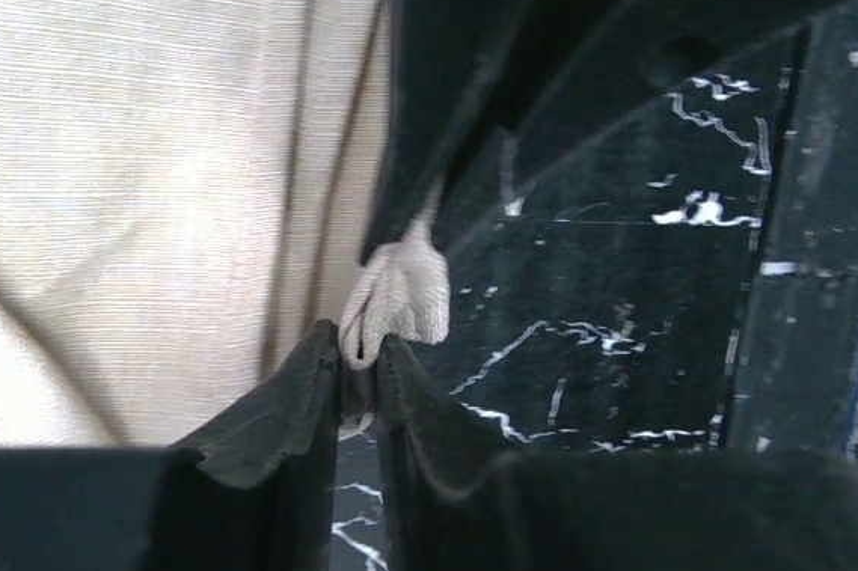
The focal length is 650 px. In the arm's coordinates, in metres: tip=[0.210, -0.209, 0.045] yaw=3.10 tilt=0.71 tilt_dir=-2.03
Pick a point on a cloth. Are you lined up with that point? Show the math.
Cloth: at (112, 107)
Spot straight below the gripper: (324, 307)
Gap right in the image: about -0.048 m
Gap up in the image: about 0.051 m
Image right, in the arm's axes = (cos(yaw), sin(yaw)) = (cos(3.10), sin(3.10)) = (-0.999, 0.042)
Image up, in the arm's axes = (-sin(yaw), cos(yaw)) = (-0.042, -0.999)
Move = gap right * image right + gap up * image up = -0.048 * (-0.999, 0.042) + 0.051 * (-0.042, -0.999) = (0.046, -0.053) m
New position = tip + move = (0.210, -0.209) + (0.046, -0.053) = (0.256, -0.262) m
Length of the move = sqrt(0.046^2 + (-0.053)^2) = 0.070 m
Lined up (within 0.02 m)? 0.070 >= 0.02, so no
